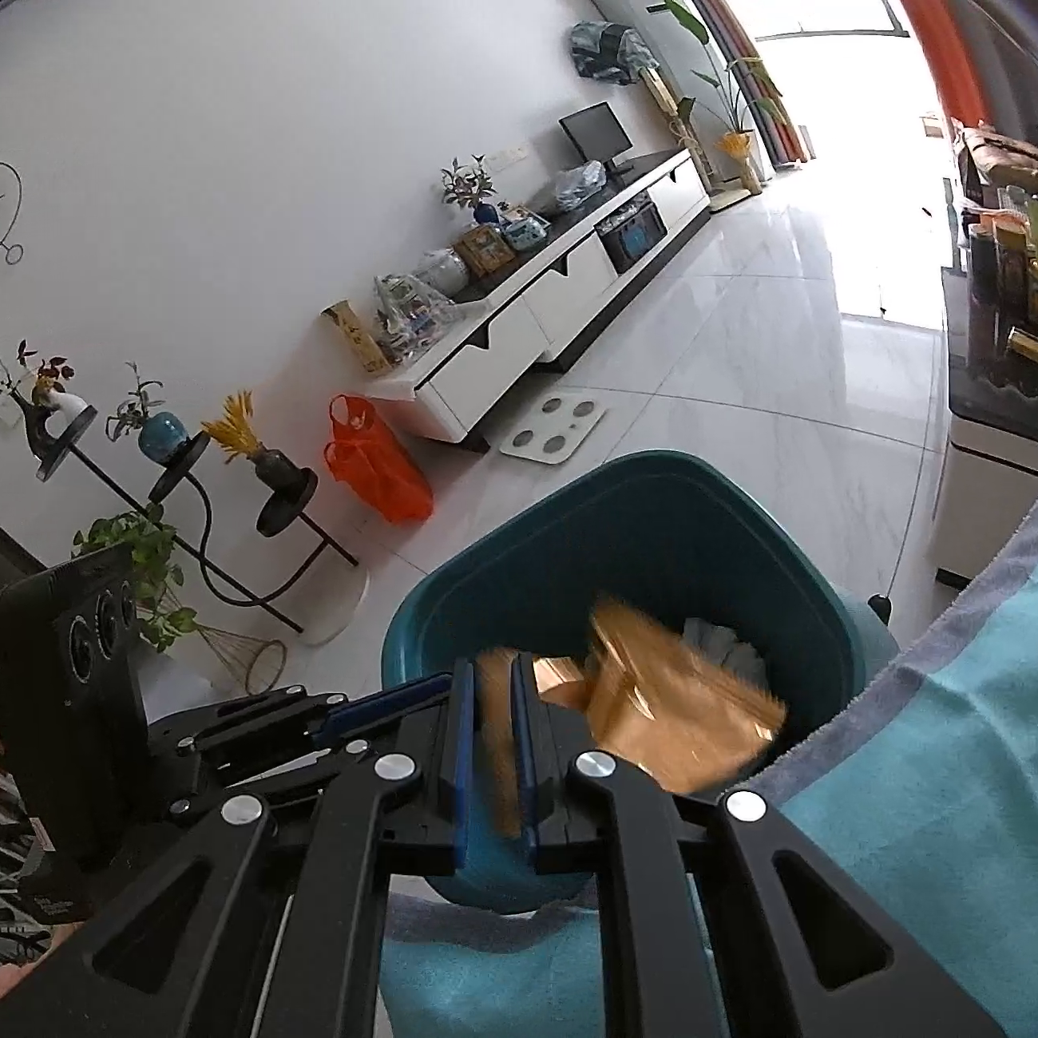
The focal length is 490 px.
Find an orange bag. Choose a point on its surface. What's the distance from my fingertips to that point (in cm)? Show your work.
Where the fingertips would meet: pixel (489, 689), depth ≈ 12.9 cm
Orange bag: pixel (363, 452), depth ≈ 135.6 cm
Forward = object depth - fingertip depth = 135.6 - 12.9 = 122.7 cm
Right of the fingertips ≈ -34.7 cm
Down from the fingertips ≈ -32.5 cm
Total distance = √(forward² + right² + down²) = √(122.7² + (-34.7)² + (-32.5)²) = 131.6 cm
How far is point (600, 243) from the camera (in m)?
1.505
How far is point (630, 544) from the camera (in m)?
0.278
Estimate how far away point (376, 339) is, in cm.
146.5
